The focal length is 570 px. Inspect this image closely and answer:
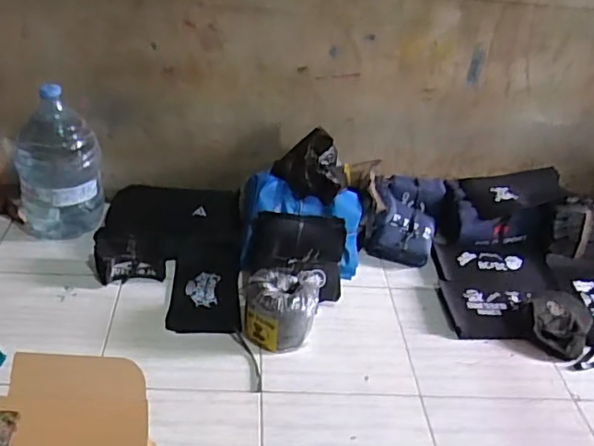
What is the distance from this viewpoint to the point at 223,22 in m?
1.57

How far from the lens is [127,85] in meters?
1.66

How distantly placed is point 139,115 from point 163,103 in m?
0.08

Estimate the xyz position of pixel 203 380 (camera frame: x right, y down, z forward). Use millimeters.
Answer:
(-226, 382, 1385)

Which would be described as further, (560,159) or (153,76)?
(560,159)

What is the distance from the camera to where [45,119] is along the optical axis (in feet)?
5.13

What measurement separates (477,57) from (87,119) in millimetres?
1162

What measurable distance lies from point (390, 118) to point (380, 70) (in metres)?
0.16

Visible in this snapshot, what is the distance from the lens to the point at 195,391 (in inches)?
53.55

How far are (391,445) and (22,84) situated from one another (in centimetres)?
136.8

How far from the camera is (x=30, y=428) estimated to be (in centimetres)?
97.0

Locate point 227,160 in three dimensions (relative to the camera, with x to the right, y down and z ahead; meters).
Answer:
(-0.224, -0.201, 1.842)

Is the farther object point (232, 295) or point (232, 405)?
point (232, 295)

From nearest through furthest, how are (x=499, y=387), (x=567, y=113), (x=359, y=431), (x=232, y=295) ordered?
(x=359, y=431), (x=499, y=387), (x=232, y=295), (x=567, y=113)

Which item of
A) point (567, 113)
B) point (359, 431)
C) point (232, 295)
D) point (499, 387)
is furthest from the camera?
point (567, 113)

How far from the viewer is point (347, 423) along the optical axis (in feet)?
4.36

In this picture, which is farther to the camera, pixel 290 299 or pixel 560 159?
pixel 560 159

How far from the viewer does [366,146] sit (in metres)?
1.80

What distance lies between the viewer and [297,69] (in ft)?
5.46

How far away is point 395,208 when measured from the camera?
1.79 m

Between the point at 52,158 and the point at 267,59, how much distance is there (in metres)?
0.71

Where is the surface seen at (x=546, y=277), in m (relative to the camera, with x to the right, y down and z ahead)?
(0.748, 0.164, 1.742)

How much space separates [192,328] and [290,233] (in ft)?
1.20
